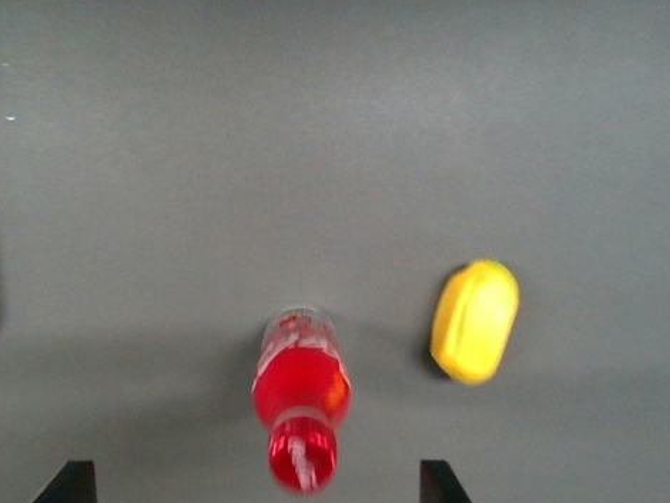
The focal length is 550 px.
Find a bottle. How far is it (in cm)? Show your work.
Location: (300, 389)
Edges: (257, 412), (350, 388)
Span in pixels = sqrt((350 - 257)^2 + (412 - 388)^2) = 96 px
True span ≈ 4.7 cm
Distance from the camera = focal length * true span / span in pixels = 550 * 4.7 / 96 = 26.9 cm
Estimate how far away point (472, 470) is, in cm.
40.2
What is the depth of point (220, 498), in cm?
40.5
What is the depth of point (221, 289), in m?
0.38
